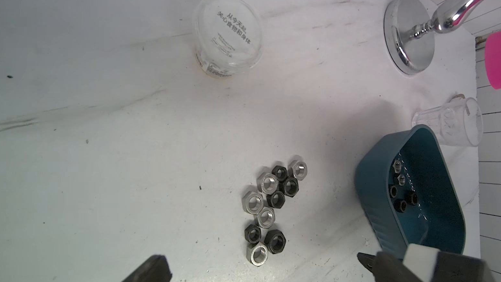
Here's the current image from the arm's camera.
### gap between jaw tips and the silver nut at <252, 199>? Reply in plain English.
The silver nut at <252, 199> sits 175mm from the gripper's fingertips.

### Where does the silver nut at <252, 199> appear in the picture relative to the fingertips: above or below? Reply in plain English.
The silver nut at <252, 199> appears above the fingertips in the picture.

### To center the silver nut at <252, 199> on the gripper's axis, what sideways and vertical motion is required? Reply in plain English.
The sideways and vertical offset from the gripper's axis to the silver nut at <252, 199> is 14mm to the left and 96mm down.

